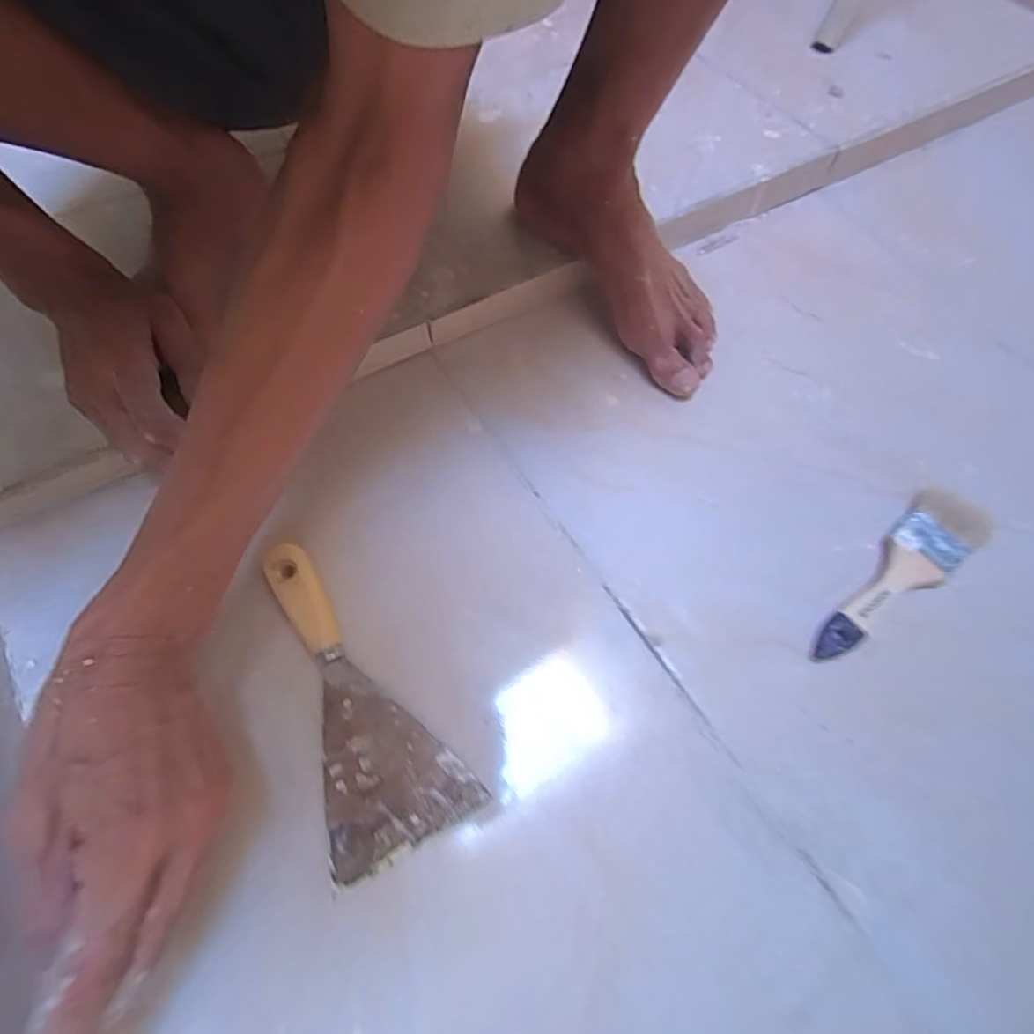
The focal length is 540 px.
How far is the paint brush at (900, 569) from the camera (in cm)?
39.3
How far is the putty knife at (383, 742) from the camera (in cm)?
33.4
